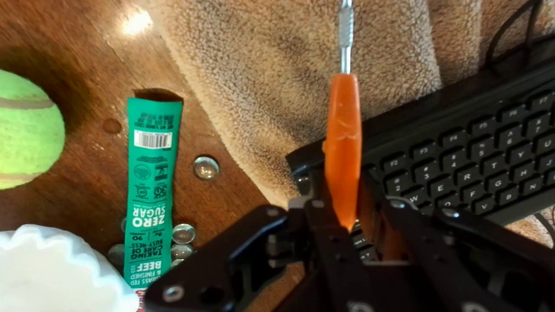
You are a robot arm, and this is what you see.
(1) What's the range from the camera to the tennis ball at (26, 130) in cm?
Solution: about 15 centimeters
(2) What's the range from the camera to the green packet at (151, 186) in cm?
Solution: about 21 centimeters
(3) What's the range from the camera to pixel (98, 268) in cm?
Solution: about 21 centimeters
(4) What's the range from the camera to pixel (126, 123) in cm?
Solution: about 21 centimeters
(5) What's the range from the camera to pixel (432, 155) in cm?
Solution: about 20 centimeters
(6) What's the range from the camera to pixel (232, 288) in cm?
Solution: about 9 centimeters
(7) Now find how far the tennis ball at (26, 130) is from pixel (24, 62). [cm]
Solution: about 6 centimeters
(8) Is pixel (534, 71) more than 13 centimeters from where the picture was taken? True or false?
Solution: true
